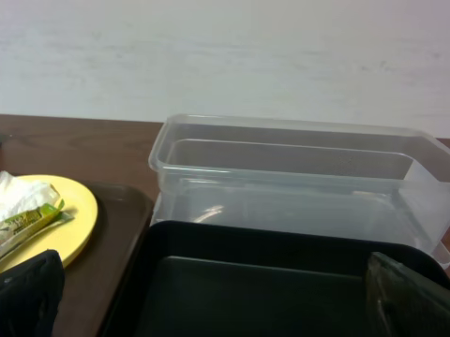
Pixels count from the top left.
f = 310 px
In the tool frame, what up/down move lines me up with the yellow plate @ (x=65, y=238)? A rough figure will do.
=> It's 13 centimeters down in the gripper's frame.
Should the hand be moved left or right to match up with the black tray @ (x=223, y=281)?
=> That's right.
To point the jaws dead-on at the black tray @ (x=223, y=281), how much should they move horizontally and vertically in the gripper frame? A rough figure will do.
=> You'd move 1 centimeter right and 15 centimeters down.
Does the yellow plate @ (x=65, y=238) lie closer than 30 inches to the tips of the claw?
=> Yep
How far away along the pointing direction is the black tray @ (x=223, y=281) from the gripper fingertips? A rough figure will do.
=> Still 15 centimeters.
